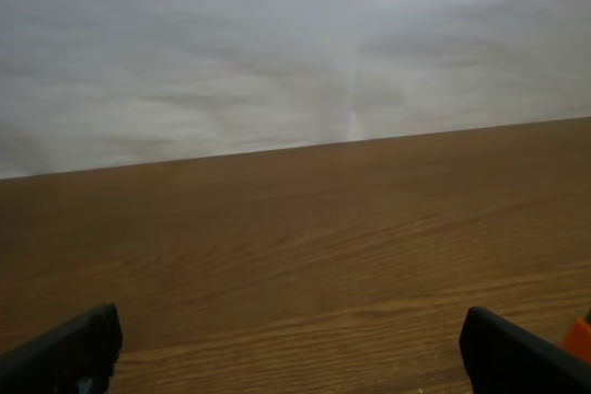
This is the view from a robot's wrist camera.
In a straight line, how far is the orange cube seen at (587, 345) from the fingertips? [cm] ~24.3 cm
